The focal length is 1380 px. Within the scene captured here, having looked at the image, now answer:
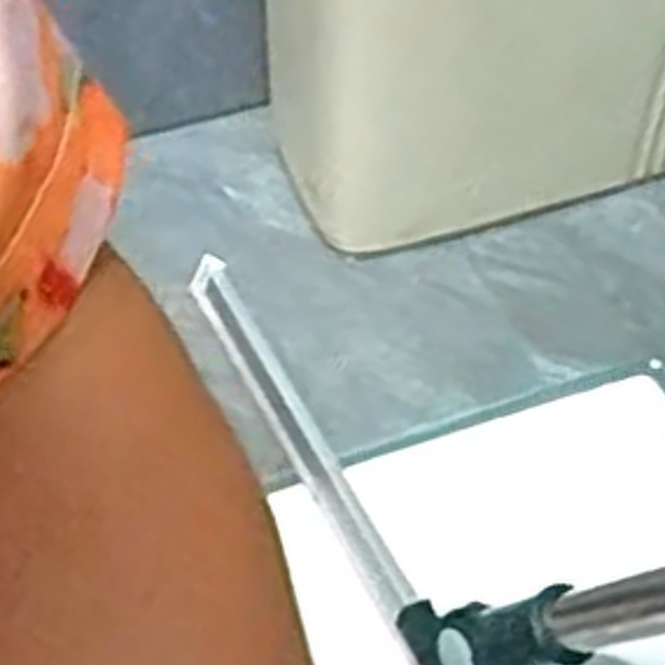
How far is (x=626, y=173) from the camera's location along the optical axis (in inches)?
31.04

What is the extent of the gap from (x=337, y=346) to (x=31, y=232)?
45.4 cm

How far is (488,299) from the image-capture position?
2.430 ft

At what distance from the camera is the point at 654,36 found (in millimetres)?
702

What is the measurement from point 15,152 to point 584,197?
1.818ft

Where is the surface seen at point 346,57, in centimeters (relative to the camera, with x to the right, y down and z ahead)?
(0.7, -13.4, 66.3)

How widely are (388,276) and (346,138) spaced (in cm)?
7.9

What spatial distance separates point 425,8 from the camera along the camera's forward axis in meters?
0.621

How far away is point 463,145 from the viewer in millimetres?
712

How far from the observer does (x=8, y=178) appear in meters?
0.266

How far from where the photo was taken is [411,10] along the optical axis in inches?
24.37

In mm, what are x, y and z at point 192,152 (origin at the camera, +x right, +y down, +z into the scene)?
(-82, -105, 792)

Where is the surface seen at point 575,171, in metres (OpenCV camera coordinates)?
(0.134, -0.090, 0.764)

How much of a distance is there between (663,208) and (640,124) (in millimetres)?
53

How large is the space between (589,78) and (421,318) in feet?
0.502

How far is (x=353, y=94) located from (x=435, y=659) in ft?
0.895

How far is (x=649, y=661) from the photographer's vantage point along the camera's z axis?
652 millimetres

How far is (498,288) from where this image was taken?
747 millimetres
